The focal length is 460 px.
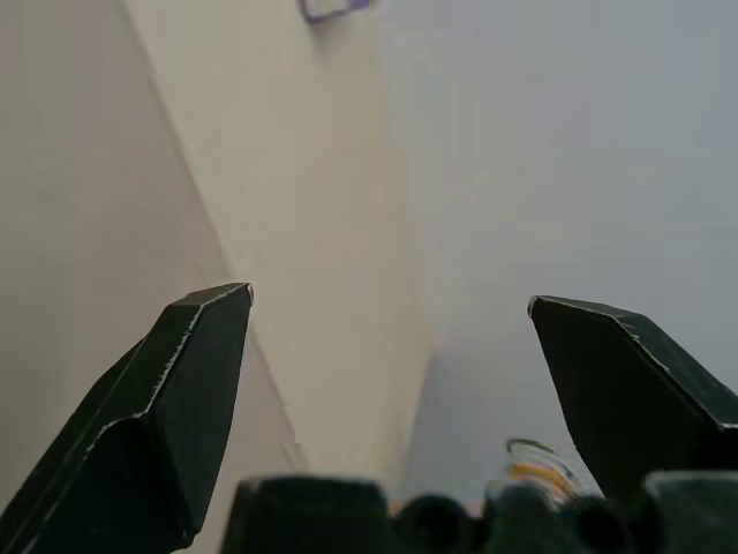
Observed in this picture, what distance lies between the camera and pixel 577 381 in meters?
0.085

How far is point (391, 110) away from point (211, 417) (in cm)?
56.0

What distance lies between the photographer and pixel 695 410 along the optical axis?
0.198 ft

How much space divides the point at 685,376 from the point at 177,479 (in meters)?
0.073

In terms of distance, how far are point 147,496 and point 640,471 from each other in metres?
0.072

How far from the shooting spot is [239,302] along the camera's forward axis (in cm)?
9.9

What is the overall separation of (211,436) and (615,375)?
6.8 cm

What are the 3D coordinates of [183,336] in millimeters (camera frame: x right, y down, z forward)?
(-28, 10, 70)

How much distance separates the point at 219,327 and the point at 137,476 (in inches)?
1.14

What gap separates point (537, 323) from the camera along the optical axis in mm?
103

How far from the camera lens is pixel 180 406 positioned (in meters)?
0.066

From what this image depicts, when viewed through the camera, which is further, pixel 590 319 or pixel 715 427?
pixel 590 319

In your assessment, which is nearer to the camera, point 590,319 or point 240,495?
point 240,495

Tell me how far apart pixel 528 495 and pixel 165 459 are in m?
0.048

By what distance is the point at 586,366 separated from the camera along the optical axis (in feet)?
0.269

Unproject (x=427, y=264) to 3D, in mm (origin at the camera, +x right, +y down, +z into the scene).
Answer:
(89, -10, 667)

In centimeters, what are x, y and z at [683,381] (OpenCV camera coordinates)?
(4.4, 1.5, 6.4)

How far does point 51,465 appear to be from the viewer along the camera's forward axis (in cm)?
5.3

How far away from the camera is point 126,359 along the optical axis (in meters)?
0.068

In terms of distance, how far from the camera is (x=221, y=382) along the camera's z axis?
8.4cm
